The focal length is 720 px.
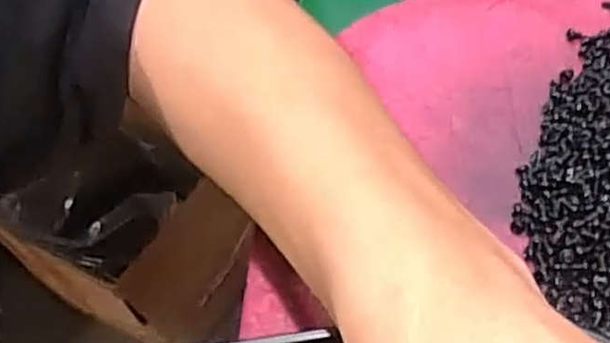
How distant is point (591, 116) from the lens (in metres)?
0.242

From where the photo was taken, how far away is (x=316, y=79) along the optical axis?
0.686 feet

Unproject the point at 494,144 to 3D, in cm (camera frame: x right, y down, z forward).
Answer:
(7.0, -1.0, 25.7)

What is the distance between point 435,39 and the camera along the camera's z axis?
287 millimetres

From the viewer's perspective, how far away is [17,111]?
271 millimetres

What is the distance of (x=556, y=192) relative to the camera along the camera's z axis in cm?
23.3

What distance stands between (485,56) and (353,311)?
16.1 centimetres

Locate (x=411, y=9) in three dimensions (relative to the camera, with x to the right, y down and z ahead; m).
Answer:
(0.045, -0.068, 0.298)

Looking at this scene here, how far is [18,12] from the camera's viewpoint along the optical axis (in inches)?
10.32

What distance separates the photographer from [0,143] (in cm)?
27.6

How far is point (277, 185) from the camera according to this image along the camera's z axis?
0.612 ft

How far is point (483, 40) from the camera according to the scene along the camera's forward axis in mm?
282

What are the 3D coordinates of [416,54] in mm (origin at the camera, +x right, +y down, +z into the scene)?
(45, -47, 284)
